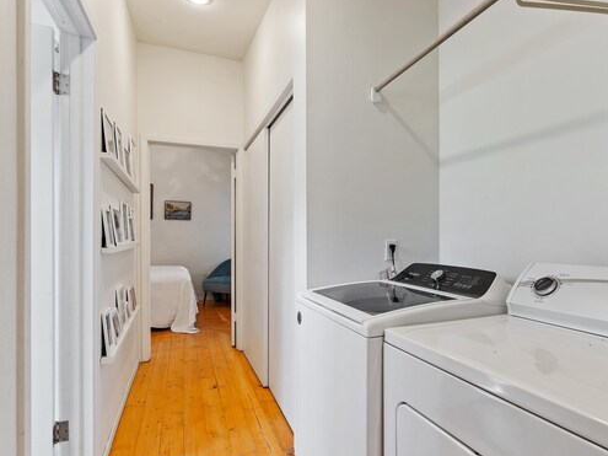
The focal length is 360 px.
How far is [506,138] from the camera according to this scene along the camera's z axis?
148 cm

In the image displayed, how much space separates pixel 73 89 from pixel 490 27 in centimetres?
182

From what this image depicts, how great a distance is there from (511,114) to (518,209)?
0.40m

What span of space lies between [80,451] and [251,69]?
2822 millimetres

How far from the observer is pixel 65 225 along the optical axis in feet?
5.21

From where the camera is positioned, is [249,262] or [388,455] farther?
[249,262]

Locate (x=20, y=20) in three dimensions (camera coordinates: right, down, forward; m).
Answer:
(-0.70, -0.52, 0.98)

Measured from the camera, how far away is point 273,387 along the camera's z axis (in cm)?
254

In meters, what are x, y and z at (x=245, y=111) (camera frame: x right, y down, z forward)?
(-0.54, -1.09, 3.47)

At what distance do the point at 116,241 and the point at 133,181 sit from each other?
35.5 inches

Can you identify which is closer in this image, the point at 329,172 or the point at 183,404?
the point at 329,172

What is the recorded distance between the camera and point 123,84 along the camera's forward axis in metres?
2.53

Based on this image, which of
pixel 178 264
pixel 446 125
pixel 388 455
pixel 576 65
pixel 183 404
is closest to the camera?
pixel 388 455

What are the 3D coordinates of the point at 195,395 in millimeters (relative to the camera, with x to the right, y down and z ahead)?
(-756, 1188, 2613)

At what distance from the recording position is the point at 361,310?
1.15 meters

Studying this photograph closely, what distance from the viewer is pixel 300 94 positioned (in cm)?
171

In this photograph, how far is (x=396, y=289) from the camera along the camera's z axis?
148 centimetres

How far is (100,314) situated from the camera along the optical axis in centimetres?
172

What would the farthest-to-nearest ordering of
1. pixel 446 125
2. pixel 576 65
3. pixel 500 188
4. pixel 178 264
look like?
1. pixel 178 264
2. pixel 446 125
3. pixel 500 188
4. pixel 576 65

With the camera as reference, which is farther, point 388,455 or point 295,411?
point 295,411

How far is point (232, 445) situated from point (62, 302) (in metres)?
1.13

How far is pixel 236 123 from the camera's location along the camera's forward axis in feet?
11.7

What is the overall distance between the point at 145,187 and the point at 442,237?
262 cm
